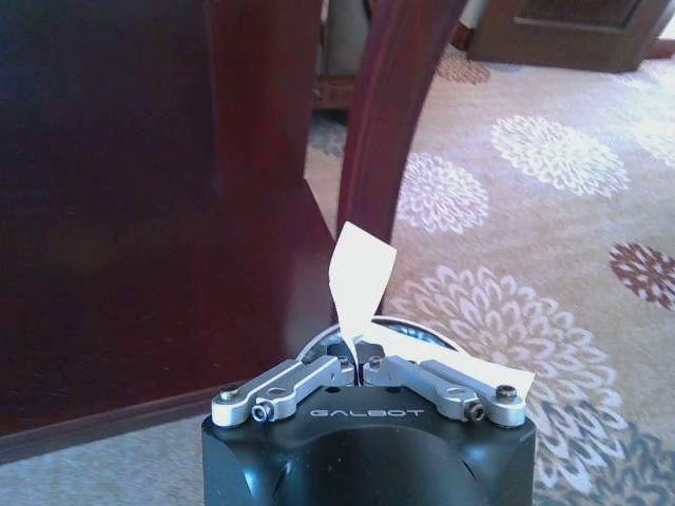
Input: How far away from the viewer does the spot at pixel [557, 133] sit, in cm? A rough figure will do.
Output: around 139 cm
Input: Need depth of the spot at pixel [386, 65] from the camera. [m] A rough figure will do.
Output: around 0.36 m
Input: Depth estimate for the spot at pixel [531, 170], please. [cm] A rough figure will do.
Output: around 121 cm
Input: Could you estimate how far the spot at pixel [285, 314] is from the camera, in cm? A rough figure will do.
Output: around 67 cm
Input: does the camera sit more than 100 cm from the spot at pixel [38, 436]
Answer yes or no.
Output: no
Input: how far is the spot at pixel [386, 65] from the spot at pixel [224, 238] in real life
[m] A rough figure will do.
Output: around 0.48 m
